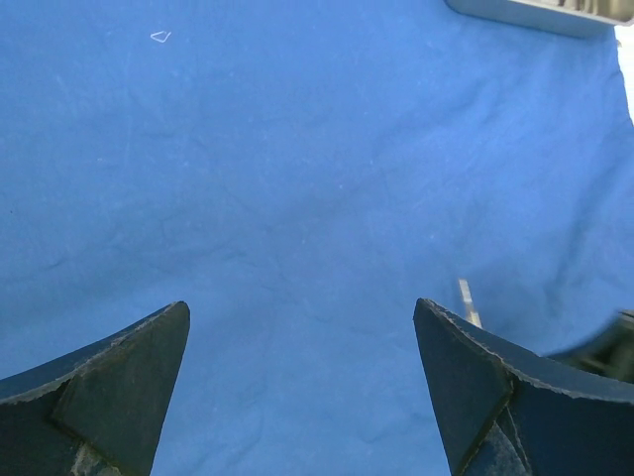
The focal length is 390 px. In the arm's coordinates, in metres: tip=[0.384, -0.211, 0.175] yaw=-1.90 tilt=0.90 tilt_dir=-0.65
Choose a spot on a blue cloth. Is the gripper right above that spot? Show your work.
Blue cloth: at (295, 171)
Where the gripper would land: (234, 273)
Offset right in the image ≈ 0.047 m
Offset up in the image ≈ 0.081 m
Image right, in the arm's axes = (cos(yaw), sin(yaw)) = (cos(-1.90), sin(-1.90)) = (-0.323, -0.946)
Image up, in the arm's axes = (-sin(yaw), cos(yaw)) = (0.946, -0.323)
Move = offset right × image right + offset up × image up = 0.047 × (-0.323, -0.946) + 0.081 × (0.946, -0.323) = (0.061, -0.071) m
Goal = tip + move = (0.384, -0.211) + (0.061, -0.071) = (0.445, -0.282) m
Distance to move = √(0.061² + (-0.071)²) = 0.094 m
Lined up (within 0.02 m)? 0.094 ≥ 0.02, so no
